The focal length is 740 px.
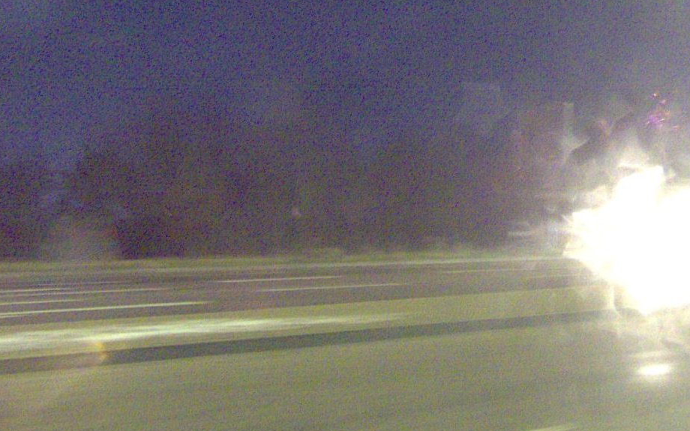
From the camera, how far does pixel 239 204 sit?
103ft

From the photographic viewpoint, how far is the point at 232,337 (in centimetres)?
766

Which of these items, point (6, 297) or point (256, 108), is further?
point (256, 108)

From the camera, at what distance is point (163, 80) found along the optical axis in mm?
37366

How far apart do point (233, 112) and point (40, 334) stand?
101 feet

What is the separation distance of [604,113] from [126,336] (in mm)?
46798

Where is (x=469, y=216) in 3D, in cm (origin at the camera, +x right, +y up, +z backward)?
(613, -4, -3590)

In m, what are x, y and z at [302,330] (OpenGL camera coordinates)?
(-0.44, -1.18, -7.99)

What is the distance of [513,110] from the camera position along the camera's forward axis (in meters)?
33.5

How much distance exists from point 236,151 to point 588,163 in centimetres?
1873

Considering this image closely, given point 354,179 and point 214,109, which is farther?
point 214,109

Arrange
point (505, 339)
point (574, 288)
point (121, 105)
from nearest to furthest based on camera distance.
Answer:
point (505, 339), point (574, 288), point (121, 105)

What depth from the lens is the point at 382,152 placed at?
1445 inches

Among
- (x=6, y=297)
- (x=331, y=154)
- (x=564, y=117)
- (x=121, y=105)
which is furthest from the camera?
(x=121, y=105)

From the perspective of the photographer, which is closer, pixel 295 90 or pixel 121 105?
pixel 295 90

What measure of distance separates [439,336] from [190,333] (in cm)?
267

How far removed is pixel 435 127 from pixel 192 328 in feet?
136

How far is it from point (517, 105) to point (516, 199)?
7.06 m

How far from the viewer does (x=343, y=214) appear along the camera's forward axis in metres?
33.8

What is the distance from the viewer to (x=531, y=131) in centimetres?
3227

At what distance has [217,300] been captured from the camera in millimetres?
11160

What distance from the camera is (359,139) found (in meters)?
33.4

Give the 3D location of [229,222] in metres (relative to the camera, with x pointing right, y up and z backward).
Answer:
(-4.74, -0.31, -31.31)
